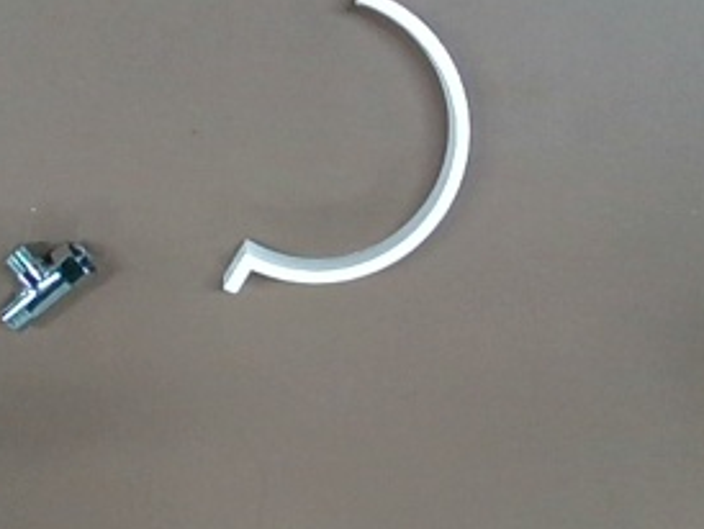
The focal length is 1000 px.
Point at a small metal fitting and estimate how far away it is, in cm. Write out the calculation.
Position in the image: (39, 283)
Edges: (15, 248), (57, 301)
Size in the image = √((57 − 15)² + (301 − 248)²) = 68 px
Physical size ≈ 3.7 cm
Distance = focal length × physical size / size in the image = 1000 × 3.7 / 68 = 54.4 cm
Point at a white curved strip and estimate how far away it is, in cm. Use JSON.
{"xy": [458, 139], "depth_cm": 53.5}
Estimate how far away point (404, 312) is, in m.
0.566
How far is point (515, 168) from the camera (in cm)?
54.9
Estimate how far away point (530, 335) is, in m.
0.567
